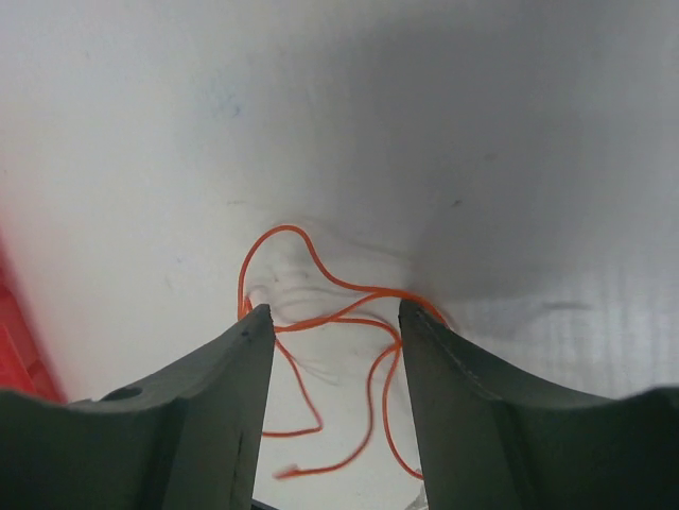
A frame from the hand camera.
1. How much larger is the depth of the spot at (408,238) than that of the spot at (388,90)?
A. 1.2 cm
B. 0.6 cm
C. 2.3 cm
C
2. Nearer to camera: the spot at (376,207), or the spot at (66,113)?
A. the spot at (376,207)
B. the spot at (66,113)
A
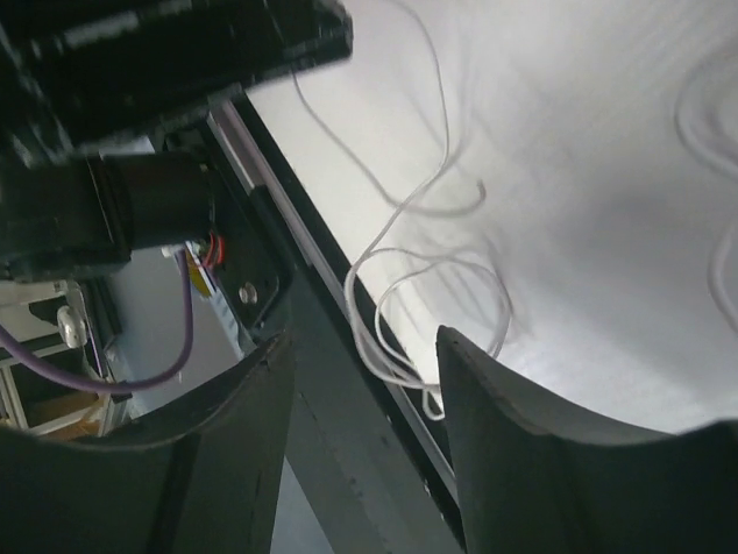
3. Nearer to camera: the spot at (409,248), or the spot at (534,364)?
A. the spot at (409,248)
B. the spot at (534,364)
B
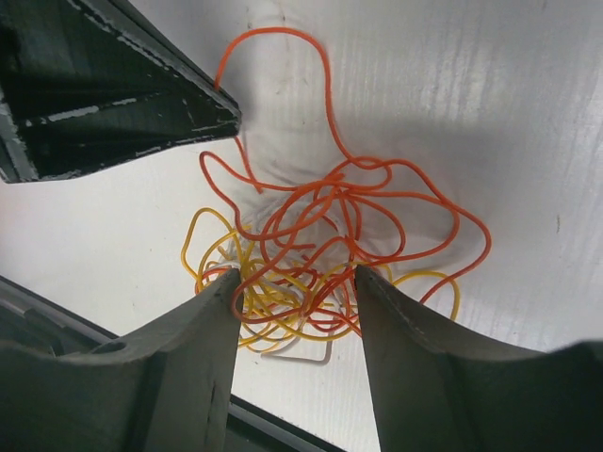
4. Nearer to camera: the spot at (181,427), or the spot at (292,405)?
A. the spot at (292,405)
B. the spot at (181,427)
B
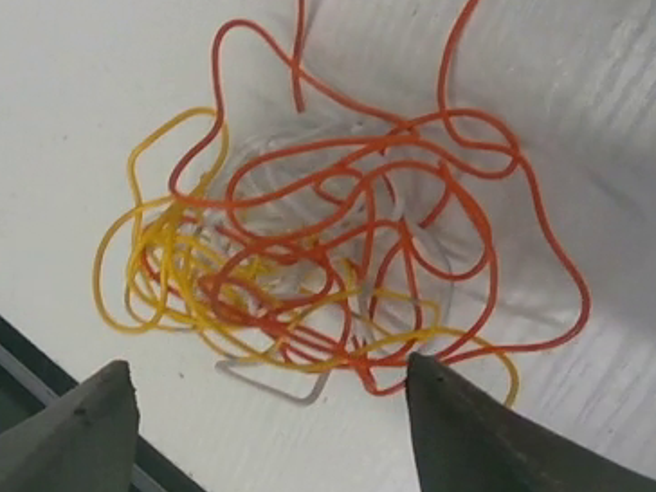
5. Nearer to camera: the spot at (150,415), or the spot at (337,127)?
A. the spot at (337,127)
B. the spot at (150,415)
A
